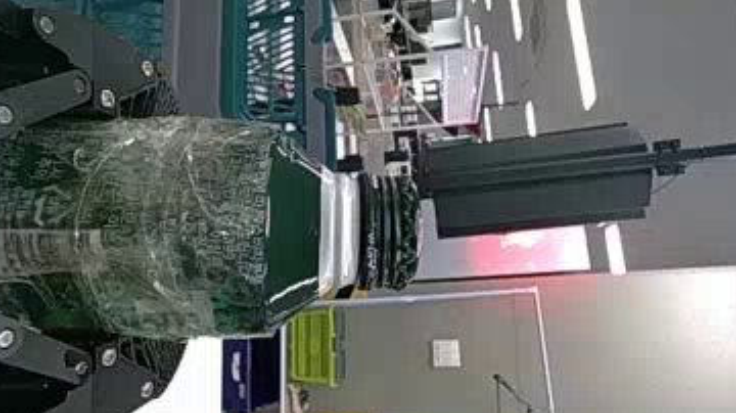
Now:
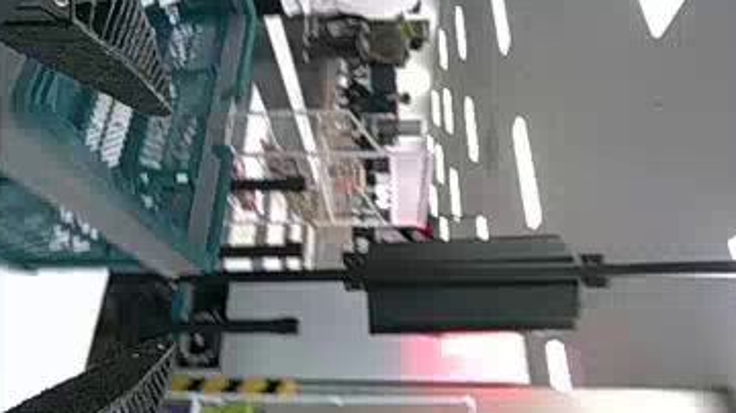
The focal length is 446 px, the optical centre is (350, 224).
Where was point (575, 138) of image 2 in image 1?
[640, 2]
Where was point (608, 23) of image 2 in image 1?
out of view
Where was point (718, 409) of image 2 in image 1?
out of view
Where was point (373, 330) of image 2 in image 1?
[441, 234]
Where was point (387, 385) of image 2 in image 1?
[453, 281]
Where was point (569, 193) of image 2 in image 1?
[631, 67]
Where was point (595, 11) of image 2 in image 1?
out of view
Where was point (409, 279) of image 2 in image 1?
[478, 183]
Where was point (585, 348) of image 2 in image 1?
[646, 229]
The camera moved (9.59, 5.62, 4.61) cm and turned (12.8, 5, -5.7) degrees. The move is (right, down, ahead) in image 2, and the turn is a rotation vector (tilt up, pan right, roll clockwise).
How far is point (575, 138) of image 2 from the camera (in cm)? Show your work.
Match in image 1: (640, 2)
Lens distortion: small
With the camera's turn undone = (640, 2) rotated by (-12.8, -5, 5.7) degrees = (583, 147)
Shift in y = 147 − 138 = 9 px, too small to triangulate
Estimated depth ≈ 360.3 cm
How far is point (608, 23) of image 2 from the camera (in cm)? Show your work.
Match in image 1: out of view, so can't triangulate
Estimated depth ≈ 308.1 cm
